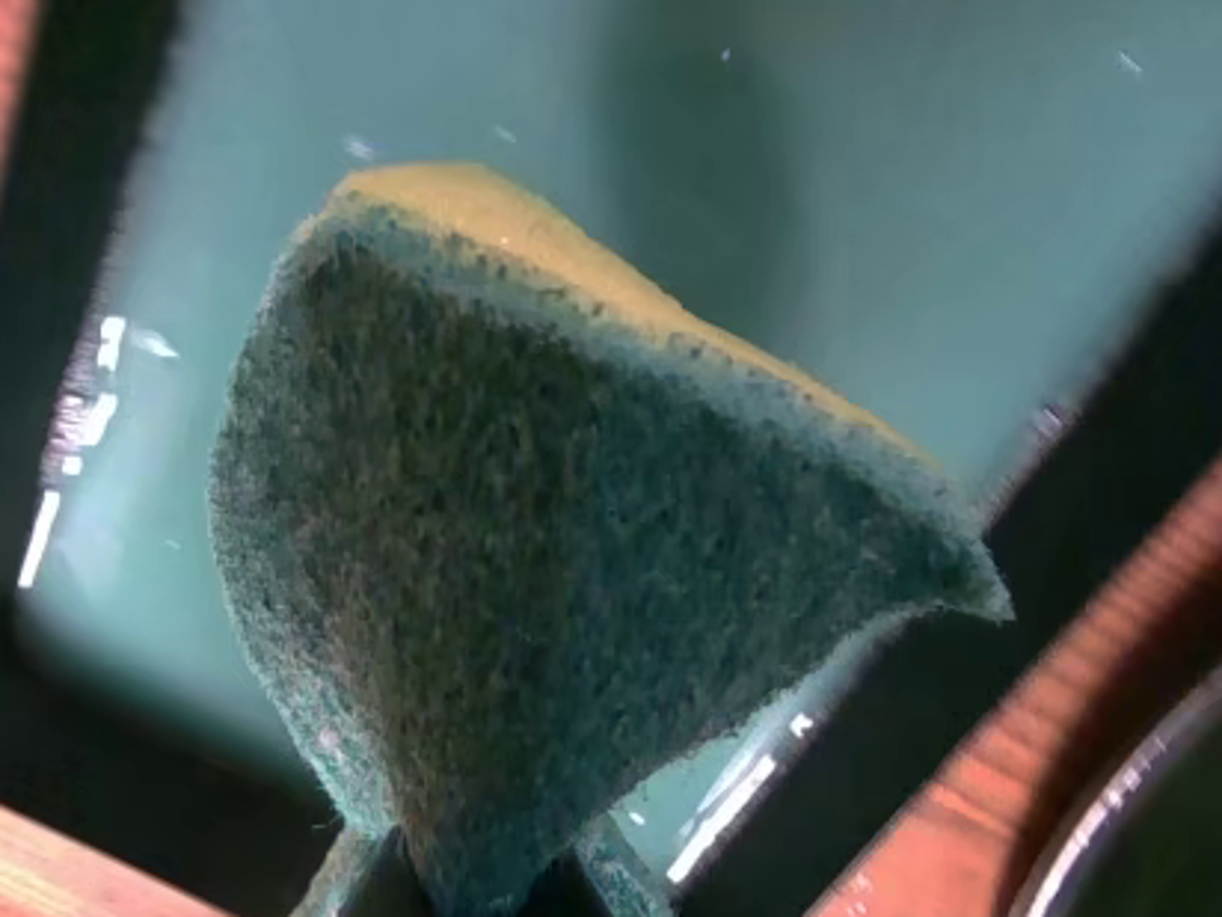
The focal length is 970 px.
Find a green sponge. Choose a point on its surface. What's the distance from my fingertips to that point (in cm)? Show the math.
Where the fingertips would meet: at (465, 877), depth ≈ 9.5 cm
Green sponge: at (570, 520), depth ≈ 7.4 cm
Ahead = object depth - fingertip depth = 7.4 - 9.5 = -2.1 cm
Right of the fingertips ≈ 0.8 cm
Down from the fingertips ≈ -3.5 cm
Distance = √(ahead² + right² + down²) = √((-2.1)² + 0.8² + (-3.5)²) = 4.2 cm
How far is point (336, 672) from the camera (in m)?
0.084
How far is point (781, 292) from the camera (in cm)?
17.8
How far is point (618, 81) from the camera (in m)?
0.169
